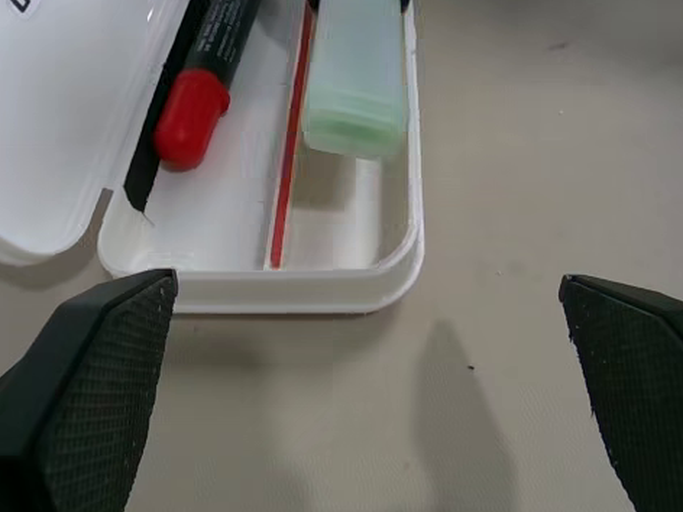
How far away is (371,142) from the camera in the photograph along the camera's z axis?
0.15 metres

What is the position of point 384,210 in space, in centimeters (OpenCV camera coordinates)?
(1.2, -1.4, 16.8)

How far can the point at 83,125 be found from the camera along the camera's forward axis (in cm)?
17.2

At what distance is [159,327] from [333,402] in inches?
2.36

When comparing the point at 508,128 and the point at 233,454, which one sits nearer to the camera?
the point at 233,454

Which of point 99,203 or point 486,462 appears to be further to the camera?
point 99,203

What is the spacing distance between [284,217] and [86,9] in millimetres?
100

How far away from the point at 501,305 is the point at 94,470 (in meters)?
0.11

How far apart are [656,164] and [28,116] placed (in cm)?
18.7

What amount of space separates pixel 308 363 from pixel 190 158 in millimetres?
80

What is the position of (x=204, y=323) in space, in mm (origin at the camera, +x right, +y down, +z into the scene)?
(-38, 19, 159)

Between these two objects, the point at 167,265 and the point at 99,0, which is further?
the point at 99,0

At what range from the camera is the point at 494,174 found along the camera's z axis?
0.593ft

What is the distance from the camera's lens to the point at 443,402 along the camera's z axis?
0.458 ft

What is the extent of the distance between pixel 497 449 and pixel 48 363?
10.0cm

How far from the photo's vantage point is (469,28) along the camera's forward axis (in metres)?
0.23

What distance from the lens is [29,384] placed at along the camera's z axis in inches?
2.51

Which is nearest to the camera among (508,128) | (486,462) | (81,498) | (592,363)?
(81,498)

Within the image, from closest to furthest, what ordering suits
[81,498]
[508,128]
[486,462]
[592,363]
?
[81,498] → [592,363] → [486,462] → [508,128]

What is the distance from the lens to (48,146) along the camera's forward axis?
0.521ft

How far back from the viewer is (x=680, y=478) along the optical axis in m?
0.07

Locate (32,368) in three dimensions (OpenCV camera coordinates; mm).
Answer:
(-36, 13, 66)

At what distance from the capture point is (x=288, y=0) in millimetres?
239
